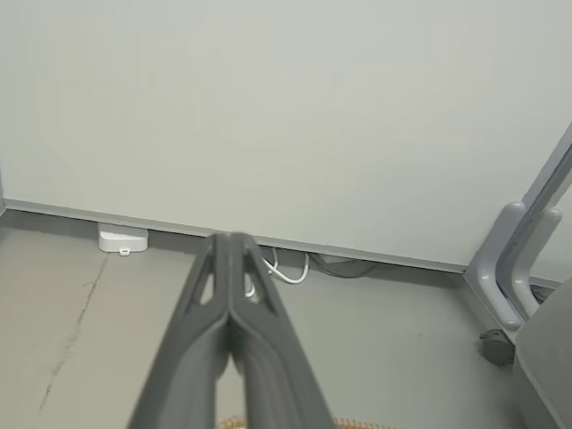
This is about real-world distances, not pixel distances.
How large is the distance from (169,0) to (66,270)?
48.0 cm

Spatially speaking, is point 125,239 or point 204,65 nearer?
point 204,65

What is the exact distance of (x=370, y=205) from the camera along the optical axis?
821mm

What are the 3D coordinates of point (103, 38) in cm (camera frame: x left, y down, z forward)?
(26.6, -25.8, 61.1)

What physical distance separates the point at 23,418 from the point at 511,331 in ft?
2.621

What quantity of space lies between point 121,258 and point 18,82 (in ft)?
1.146

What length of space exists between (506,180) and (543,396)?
0.373 m

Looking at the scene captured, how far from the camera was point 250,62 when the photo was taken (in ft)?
2.145

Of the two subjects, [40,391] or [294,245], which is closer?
[40,391]

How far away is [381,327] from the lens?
82.8 cm

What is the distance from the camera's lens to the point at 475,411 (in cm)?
72.2

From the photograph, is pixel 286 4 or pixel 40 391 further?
pixel 286 4

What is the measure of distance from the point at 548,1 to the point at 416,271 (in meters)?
0.567

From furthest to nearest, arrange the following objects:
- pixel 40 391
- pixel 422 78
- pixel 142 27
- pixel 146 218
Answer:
1. pixel 146 218
2. pixel 422 78
3. pixel 142 27
4. pixel 40 391

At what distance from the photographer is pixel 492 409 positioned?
0.735m

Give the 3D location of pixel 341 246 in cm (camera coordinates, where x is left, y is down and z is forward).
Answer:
(-10.7, 6.3, 86.8)

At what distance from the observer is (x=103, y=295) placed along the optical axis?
2.340 ft

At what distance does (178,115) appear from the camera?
0.687 m

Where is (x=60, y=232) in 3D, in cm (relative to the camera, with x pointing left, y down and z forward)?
(43.8, 3.5, 80.8)

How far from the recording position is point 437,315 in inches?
35.49

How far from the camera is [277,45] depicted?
2.117 feet

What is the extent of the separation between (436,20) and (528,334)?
18.85 inches

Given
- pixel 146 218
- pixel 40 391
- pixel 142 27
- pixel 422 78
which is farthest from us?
pixel 146 218
